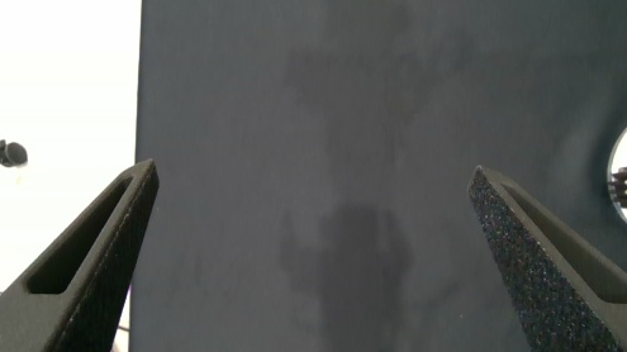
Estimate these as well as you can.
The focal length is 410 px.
- Please tell me the depth of the spot at 352,110 as seen from the camera. (Unit: metres) Return JSON.
- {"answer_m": 0.431}
- Looking at this photo, is the spot at 595,275 or the spot at 578,52 farther from where the picture was taken? Return JSON.
- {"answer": "spot at 578,52"}
- How far into the scene is the spot at 307,220, counting from the camera (metres)? Return JSON.
- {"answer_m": 0.432}
- What distance is the spot at 561,252 from the camera at (metres)? Return JSON.
- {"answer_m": 0.098}
- How far does the spot at 398,91 lie from the point of view of this shot (metres)? Return JSON.
- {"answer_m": 0.428}
